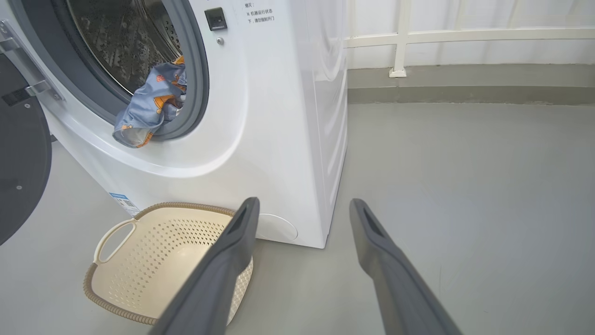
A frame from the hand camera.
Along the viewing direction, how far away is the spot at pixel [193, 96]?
about 322 mm
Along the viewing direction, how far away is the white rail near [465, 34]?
about 843 mm
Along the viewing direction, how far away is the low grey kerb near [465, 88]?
about 867 mm
